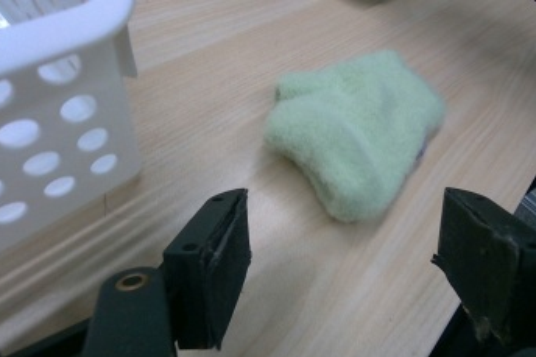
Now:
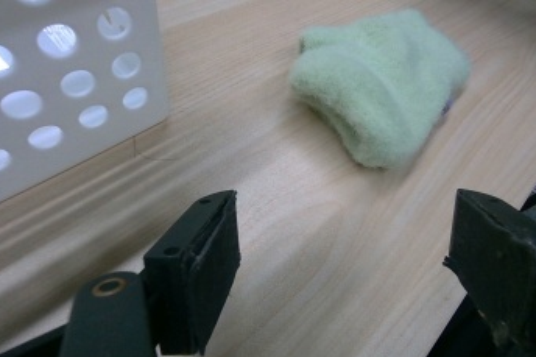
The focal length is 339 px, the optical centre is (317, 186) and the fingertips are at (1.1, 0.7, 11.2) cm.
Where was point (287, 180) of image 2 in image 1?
[260, 234]
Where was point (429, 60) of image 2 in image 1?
[403, 106]
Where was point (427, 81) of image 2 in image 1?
[401, 131]
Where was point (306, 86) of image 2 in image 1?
[279, 142]
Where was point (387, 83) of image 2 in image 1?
[361, 137]
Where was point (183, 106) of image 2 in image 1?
[156, 158]
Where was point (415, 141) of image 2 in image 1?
[386, 196]
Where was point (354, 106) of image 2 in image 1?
[327, 165]
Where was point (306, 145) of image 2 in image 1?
[280, 196]
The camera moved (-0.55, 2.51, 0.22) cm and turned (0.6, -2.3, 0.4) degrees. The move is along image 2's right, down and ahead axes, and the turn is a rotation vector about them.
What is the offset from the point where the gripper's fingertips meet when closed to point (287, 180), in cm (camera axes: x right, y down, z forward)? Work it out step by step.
Match in image 1: (260, 234)
Lens distortion: small
Without the rotation = (260, 234) rotated by (-0.6, 2.3, -0.4) degrees = (274, 238)
Disparity in y = 238 - 180 = 58 px
Pixels from centre = 238 - 186 = 52 px
Depth = (focal length * move down - pixels from centre * move ahead) / disparity = (339 * 2.51 - 52 * 0.22) / 58 = (850.89 - 11.44) / 58 = 839.45 / 58 = 14.5 cm
Right of the camera = (x - centre x) * depth / focal length = (287 - 317) * 14.5 / 339 = -1.3 cm
Down from the camera = (y - centre y) * depth / focal length = (180 - 186) * 14.5 / 339 = -0.3 cm
From the fingertips = (right, down, depth) - fingertips = (-1.3, -0.3, 14.5) - (1.1, 0.7, 11.2) = (-2.4, -1.0, 3.3) cm
Would closing now pinch that exact spot? no
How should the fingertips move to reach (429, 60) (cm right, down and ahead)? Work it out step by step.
Match in image 1: (403, 106)
Lens distortion: small
Without the rotation = (403, 106) rotated by (-0.6, 2.3, -0.4) degrees = (417, 108)
Disparity in y = 108 - 60 = 48 px
Pixels from centre = 108 - 186 = -78 px
Depth = (focal length * move down - pixels from centre * move ahead) / disparity = (339 * 2.51 - (-78) * 0.22) / 48 = (850.89 - (-17.16)) / 48 = 868.05 / 48 = 18.1 cm
Right of the camera = (x - centre x) * depth / focal length = (429 - 317) * 18.1 / 339 = 6.0 cm
Down from the camera = (y - centre y) * depth / focal length = (60 - 186) * 18.1 / 339 = -6.7 cm
From the fingertips = (right, down, depth) - fingertips = (6.0, -6.7, 18.1) - (1.1, 0.7, 11.2) = (4.9, -7.4, 6.9) cm
Would closing now pinch that exact spot? no
